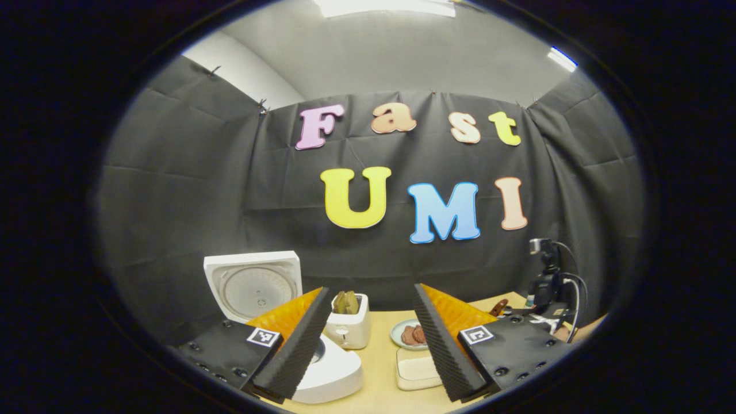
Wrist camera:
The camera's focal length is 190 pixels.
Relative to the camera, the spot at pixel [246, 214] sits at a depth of 0.94 m.
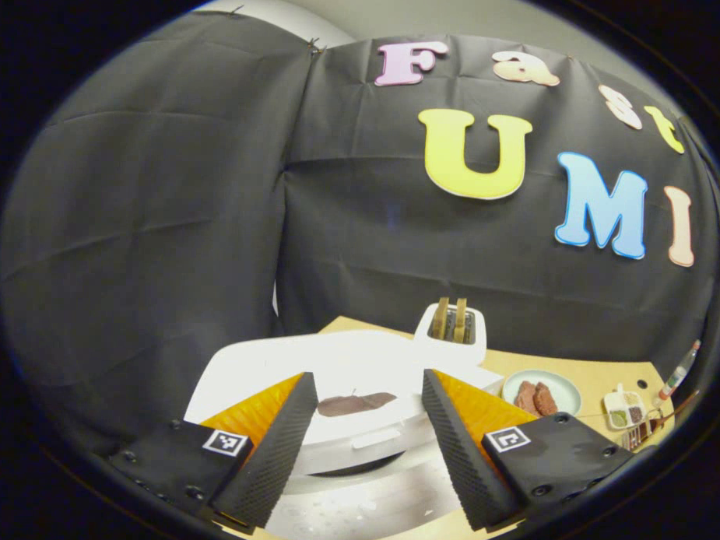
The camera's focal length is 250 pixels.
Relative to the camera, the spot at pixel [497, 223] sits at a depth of 0.63 m.
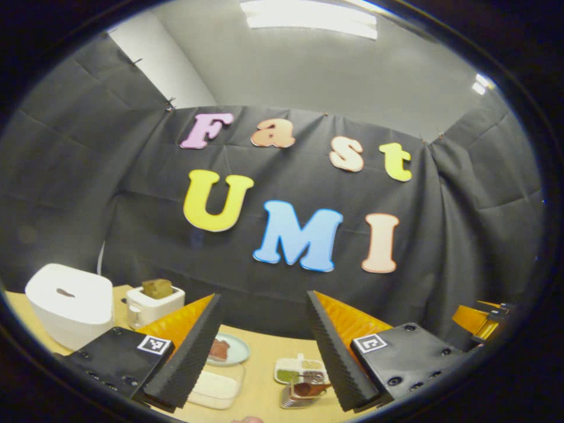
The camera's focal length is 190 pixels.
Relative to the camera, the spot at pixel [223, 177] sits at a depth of 0.95 m.
